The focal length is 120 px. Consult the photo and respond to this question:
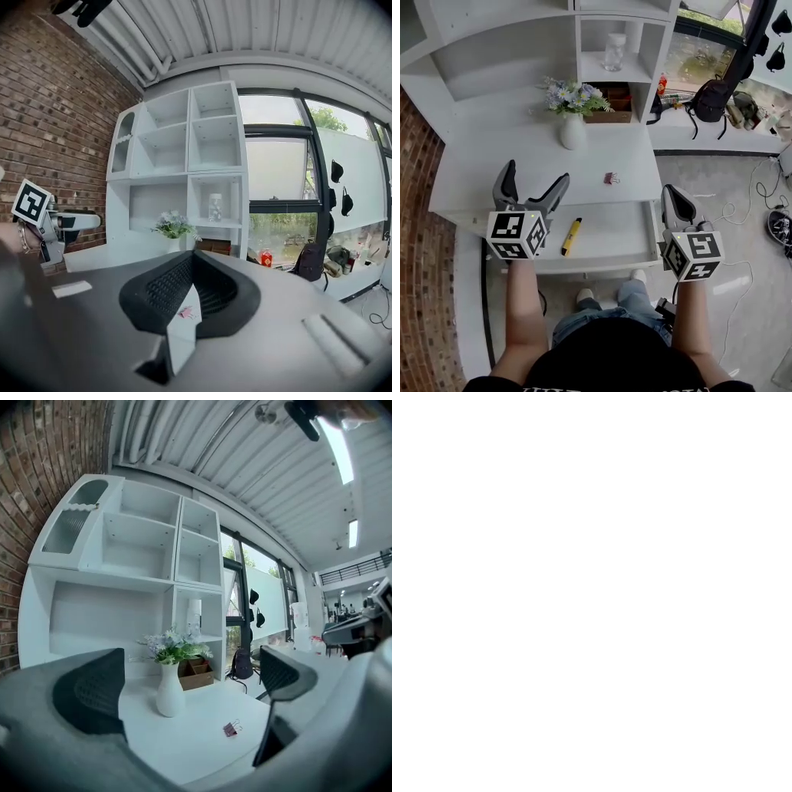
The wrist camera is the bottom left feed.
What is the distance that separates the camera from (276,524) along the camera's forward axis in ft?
6.071

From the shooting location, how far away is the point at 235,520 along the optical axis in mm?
1602

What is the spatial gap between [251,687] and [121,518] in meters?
1.817

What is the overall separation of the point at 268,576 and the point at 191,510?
7.280 ft

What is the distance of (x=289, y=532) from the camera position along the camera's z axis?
6.554 feet

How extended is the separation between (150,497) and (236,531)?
1.682 meters

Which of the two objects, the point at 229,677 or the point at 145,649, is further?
the point at 229,677

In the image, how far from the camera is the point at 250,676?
1.144m

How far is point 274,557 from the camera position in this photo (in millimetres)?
2563

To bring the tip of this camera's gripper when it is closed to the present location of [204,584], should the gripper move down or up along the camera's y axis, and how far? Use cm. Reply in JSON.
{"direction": "up", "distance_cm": 11.1}

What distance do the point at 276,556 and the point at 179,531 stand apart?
3011mm

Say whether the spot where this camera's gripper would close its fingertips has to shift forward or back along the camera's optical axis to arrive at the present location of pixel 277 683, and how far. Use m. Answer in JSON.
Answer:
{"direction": "back", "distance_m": 0.045}

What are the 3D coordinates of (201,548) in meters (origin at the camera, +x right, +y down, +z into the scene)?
(0.034, -0.324, 0.745)

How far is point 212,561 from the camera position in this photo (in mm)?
721

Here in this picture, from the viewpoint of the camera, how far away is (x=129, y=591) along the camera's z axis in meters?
0.659

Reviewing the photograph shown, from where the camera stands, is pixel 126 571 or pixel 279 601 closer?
pixel 126 571

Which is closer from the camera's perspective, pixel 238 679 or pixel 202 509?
pixel 202 509

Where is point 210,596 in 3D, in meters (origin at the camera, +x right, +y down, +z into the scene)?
(0.085, 0.007, 0.688)

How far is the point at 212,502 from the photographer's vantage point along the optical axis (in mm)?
1300

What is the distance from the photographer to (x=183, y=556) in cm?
82.9

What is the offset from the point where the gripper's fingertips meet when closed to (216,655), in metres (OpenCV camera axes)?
(0.106, 0.277, 0.483)

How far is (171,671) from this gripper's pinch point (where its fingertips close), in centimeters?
30.8

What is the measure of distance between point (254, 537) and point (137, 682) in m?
2.593

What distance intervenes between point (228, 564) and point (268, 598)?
122.6cm

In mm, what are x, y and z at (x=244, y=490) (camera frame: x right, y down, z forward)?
(736, -1581, 1276)

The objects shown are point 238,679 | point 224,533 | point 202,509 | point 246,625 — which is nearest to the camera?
point 202,509

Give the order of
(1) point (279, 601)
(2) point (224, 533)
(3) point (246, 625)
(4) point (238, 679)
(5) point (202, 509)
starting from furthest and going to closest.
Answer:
(1) point (279, 601) → (2) point (224, 533) → (3) point (246, 625) → (4) point (238, 679) → (5) point (202, 509)
